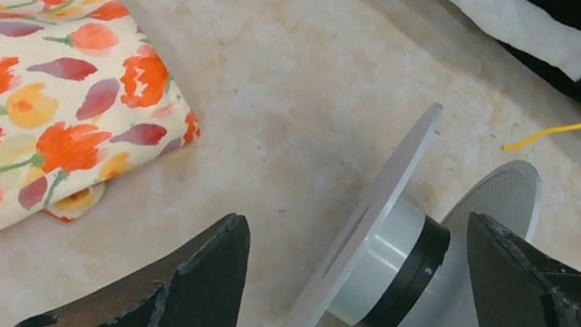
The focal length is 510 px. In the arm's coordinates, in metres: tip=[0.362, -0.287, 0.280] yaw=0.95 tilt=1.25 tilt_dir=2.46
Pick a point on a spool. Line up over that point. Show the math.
Spool: pixel (387, 282)
Going straight down, the gripper lands at: (297, 306)
Error right in the picture ≈ 0.039 m
Error up in the picture ≈ 0.001 m
Picture right, in the arm's axes = (cos(yaw), sin(yaw)) = (cos(0.95), sin(0.95)) = (0.582, 0.813)
Picture up, in the arm's axes = (-sin(yaw), cos(yaw)) = (-0.813, 0.582)
Move = error right × picture right + error up × picture up = 0.039 × (0.582, 0.813) + 0.001 × (-0.813, 0.582) = (0.022, 0.032) m
Target = tip + move = (0.362, -0.287) + (0.022, 0.032) = (0.384, -0.255) m
Length of the move = √(0.022² + 0.032²) = 0.039 m
Lined up already (within 0.02 m)? 0.039 ≥ 0.02, so no
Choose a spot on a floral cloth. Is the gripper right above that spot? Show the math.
Floral cloth: pixel (20, 99)
Going straight down, the gripper lands at: (297, 306)
Error right in the picture ≈ -0.192 m
Error up in the picture ≈ 0.120 m
Picture right, in the arm's axes = (cos(yaw), sin(yaw)) = (cos(0.95), sin(0.95)) = (0.582, 0.813)
Picture up, in the arm's axes = (-sin(yaw), cos(yaw)) = (-0.813, 0.582)
Move = error right × picture right + error up × picture up = -0.192 × (0.582, 0.813) + 0.120 × (-0.813, 0.582) = (-0.209, -0.086) m
Target = tip + move = (0.362, -0.287) + (-0.209, -0.086) = (0.153, -0.373) m
Length of the move = √((-0.209)² + (-0.086)²) = 0.226 m
Lined up (within 0.02 m)? 0.226 ≥ 0.02, so no
